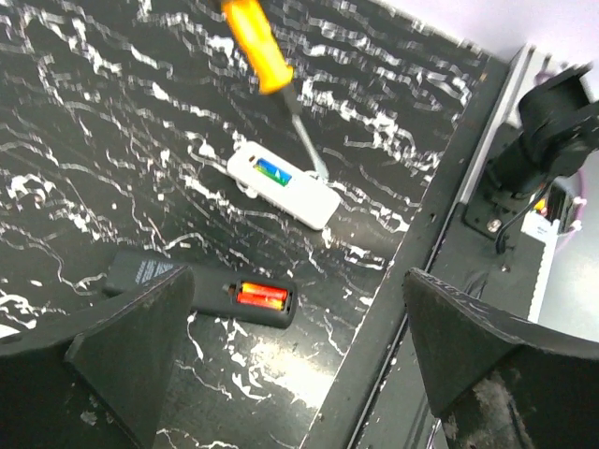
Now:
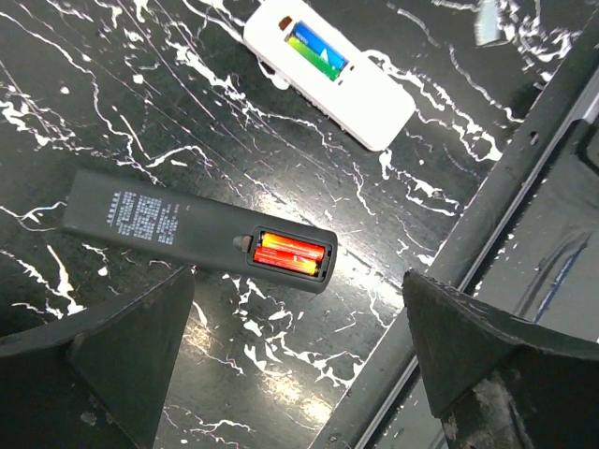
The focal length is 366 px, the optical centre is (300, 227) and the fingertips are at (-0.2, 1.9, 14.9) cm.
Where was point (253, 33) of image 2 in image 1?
[232, 166]
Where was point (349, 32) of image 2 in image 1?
[294, 162]
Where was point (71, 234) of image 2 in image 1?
[109, 294]
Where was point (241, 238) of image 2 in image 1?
[227, 285]
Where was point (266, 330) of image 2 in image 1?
[249, 361]
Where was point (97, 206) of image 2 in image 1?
[129, 271]
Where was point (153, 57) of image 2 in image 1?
[171, 185]
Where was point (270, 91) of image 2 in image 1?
[245, 199]
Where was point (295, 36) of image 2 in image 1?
[258, 165]
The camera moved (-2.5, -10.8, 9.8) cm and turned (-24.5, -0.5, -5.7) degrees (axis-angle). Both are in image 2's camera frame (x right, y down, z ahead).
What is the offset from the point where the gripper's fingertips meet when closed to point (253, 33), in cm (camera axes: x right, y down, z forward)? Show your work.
Same point in image 1: (232, 166)
Lens distortion: small
Corrected for the turn = (232, 166) rotated by (24.5, 0.5, 5.7) degrees = (239, -27)
Disparity in y = -27 - 33 = -60 px
Pixels from centre = -27 - 227 = -254 px
Depth = (focal length × move down - pixels from centre × move ahead) / disparity = (366 × (-10.8) - (-254) × 9.8) / (-60) = (-3952.8 - (-2489.2)) / (-60) = -1463.6 / (-60) = 24.4 cm
Right of the camera ≈ -3.2 cm
Down from the camera ≈ -13.2 cm
From the fingertips = (right, down, depth) - fingertips = (-3.2, -13.2, 24.4) - (-0.2, 1.9, 14.9) = (-3.0, -15.1, 9.5) cm
Between the fingers? no
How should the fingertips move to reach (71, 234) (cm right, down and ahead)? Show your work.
Same point in image 1: (109, 294)
Lens distortion: small
Corrected for the turn = (109, 294) rotated by (24.5, 0.5, 5.7) degrees = (110, 115)
Disparity in y = 115 - 234 = -119 px
Pixels from centre = 115 - 227 = -112 px
Depth = (focal length × move down - pixels from centre × move ahead) / disparity = (366 × (-10.8) - (-112) × 9.8) / (-119) = (-3952.8 - (-1097.6)) / (-119) = -2855.2 / (-119) = 24.0 cm
Right of the camera ≈ -15.3 cm
Down from the camera ≈ 0.4 cm
From the fingertips = (right, down, depth) - fingertips = (-15.3, 0.4, 24.0) - (-0.2, 1.9, 14.9) = (-15.1, -1.5, 9.1) cm
Between the fingers? no
